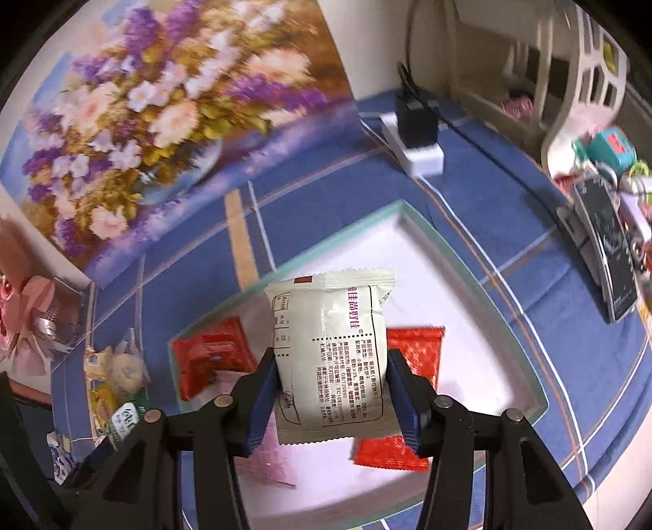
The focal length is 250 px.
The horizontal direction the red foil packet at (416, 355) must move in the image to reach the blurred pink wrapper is left.
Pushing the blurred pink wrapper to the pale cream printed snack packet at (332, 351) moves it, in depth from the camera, closer
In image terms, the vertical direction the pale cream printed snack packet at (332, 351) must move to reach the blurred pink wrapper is down.
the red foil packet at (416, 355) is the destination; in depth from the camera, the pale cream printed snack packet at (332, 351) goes farther
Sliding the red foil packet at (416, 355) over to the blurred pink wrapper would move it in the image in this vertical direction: down.
